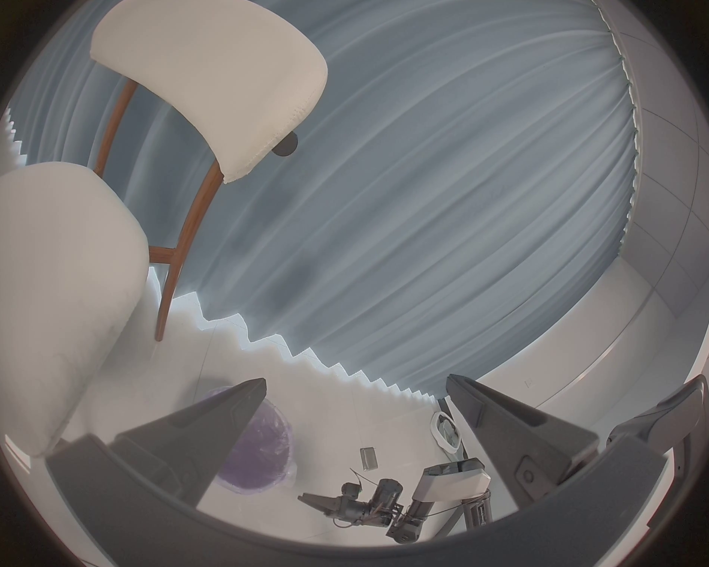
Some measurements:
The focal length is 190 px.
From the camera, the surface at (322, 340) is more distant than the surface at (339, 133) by 567 millimeters.
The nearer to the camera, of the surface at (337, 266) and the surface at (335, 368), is the surface at (337, 266).
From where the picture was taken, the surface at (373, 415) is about 1042 millimeters away.
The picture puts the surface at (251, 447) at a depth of 350 millimeters.
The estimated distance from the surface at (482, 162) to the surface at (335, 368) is 1150 millimeters.
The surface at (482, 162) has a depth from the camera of 417 millimeters.
